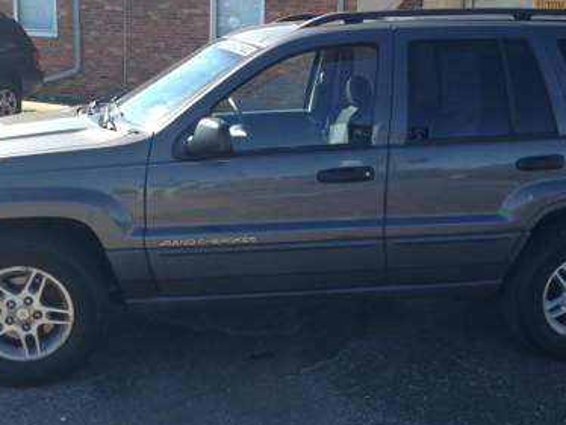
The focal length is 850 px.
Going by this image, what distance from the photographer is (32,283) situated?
4.37 m

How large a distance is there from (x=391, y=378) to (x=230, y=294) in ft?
3.23

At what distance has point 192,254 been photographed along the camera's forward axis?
4362mm

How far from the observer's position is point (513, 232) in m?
4.63

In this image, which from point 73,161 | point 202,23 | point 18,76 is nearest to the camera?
point 73,161

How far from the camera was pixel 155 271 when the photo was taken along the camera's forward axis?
14.4ft

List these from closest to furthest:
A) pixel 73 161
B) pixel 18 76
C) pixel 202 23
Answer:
pixel 73 161 → pixel 18 76 → pixel 202 23

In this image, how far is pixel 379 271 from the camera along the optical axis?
15.1 ft

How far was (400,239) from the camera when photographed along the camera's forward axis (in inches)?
179

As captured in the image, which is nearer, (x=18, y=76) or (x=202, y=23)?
(x=18, y=76)

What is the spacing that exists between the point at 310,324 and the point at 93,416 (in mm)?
1685

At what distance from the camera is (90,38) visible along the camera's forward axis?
18.2 metres

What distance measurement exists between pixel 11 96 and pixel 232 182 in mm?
11176

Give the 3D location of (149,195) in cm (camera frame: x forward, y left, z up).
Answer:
(428, 67, 8)

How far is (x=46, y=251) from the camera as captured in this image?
14.0ft

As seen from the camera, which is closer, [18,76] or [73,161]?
[73,161]

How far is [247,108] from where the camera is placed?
456 centimetres

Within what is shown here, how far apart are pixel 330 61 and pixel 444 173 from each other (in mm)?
866

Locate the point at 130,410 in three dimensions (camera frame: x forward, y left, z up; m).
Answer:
(4.18, 0.76, -0.98)

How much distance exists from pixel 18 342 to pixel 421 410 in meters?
2.12

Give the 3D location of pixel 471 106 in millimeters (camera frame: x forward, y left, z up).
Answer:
(4639, -1032, 579)

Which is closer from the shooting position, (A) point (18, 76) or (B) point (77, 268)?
(B) point (77, 268)

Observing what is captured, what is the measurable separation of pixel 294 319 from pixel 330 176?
53.9 inches
